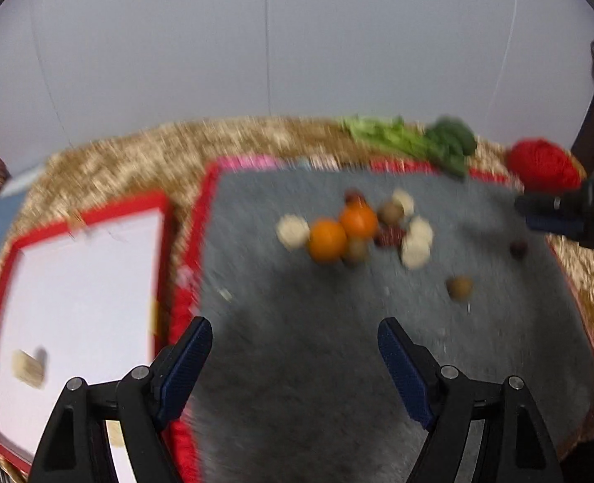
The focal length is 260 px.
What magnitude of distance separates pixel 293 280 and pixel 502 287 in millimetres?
213

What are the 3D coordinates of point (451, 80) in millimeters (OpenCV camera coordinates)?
(250, -264, 299)

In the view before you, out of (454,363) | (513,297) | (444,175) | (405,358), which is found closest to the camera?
(405,358)

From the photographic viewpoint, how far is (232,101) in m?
0.329

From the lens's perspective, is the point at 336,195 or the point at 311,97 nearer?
the point at 336,195

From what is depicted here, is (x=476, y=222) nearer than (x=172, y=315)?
No

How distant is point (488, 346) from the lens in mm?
158

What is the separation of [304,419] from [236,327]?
77mm

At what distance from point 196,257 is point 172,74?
282 millimetres

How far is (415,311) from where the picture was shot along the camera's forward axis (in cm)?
18.5

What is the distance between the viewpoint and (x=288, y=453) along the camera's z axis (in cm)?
11.4

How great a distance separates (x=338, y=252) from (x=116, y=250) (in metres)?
0.209

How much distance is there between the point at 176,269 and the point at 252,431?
135 millimetres

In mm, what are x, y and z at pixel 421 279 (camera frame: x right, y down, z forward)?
(109, 32, 204)

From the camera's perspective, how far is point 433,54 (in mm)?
270

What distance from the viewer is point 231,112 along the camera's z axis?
1.122 feet

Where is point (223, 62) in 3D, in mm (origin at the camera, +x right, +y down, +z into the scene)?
(-99, -246, 279)

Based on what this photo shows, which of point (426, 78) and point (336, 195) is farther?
point (426, 78)

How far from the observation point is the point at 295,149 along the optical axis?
296mm

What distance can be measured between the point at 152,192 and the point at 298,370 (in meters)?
0.235

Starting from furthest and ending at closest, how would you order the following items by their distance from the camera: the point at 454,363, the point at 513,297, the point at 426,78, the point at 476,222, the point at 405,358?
1. the point at 426,78
2. the point at 476,222
3. the point at 513,297
4. the point at 454,363
5. the point at 405,358

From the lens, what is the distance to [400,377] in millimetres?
81

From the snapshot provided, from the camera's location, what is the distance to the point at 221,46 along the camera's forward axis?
260 mm
